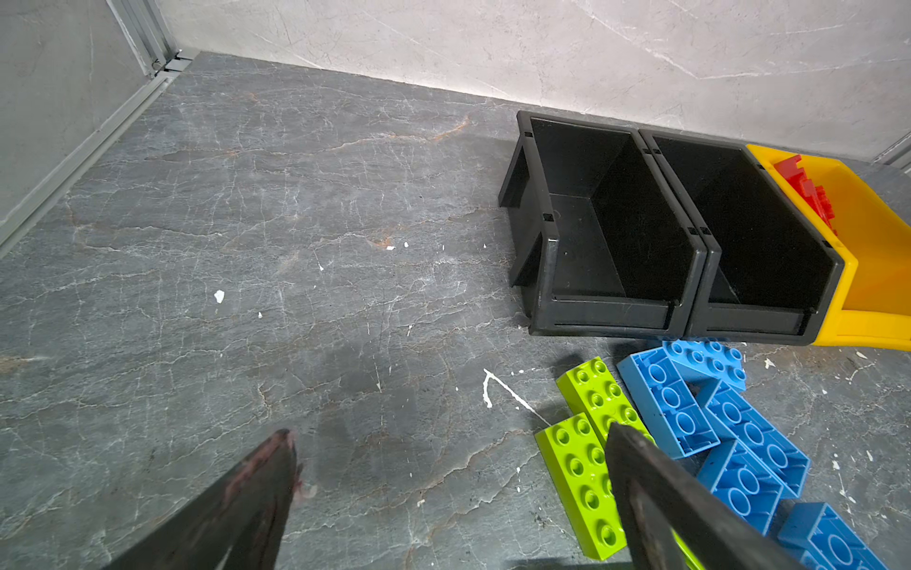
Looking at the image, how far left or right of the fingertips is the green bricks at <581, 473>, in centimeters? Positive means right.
7.7
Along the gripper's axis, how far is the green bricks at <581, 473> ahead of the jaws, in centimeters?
5.7
